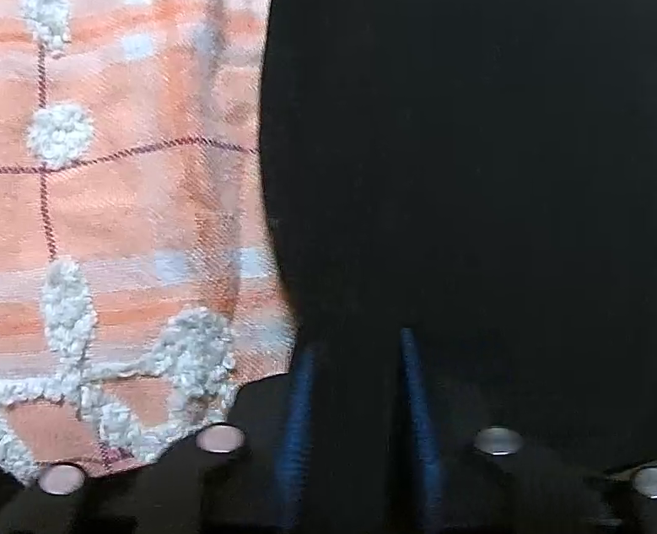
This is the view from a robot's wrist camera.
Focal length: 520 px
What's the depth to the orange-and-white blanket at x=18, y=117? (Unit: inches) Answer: about 4.3 inches
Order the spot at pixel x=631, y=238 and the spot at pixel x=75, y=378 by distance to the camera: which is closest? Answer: the spot at pixel x=75, y=378
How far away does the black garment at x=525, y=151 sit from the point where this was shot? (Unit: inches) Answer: about 5.0 inches
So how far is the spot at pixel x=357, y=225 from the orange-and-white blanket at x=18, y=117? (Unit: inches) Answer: about 3.5 inches
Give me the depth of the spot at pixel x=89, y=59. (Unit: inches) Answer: about 4.5 inches
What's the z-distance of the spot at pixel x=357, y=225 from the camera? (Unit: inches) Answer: about 4.5 inches
